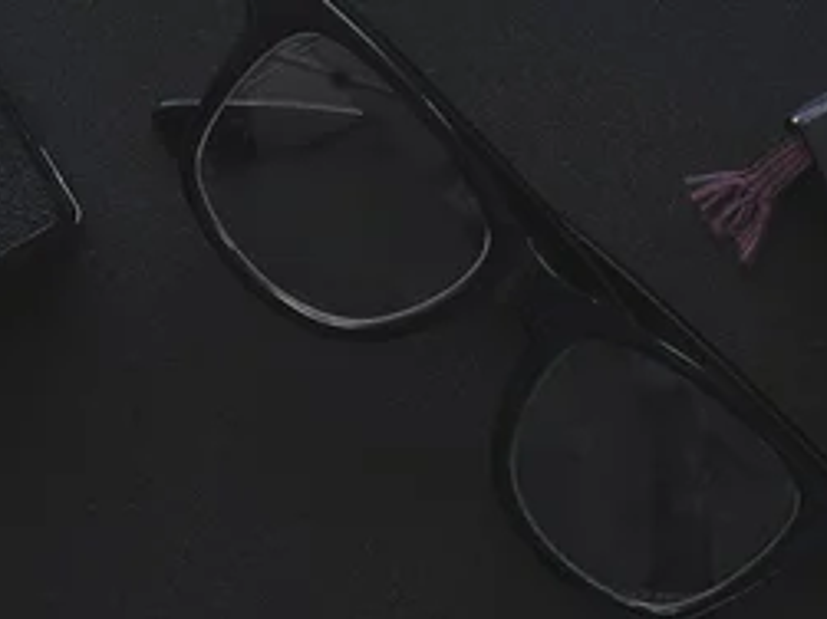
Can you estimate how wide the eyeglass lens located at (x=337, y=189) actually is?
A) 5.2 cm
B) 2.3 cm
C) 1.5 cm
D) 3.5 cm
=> A
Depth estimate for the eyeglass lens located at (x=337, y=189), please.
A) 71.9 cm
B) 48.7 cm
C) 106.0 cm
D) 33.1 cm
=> A
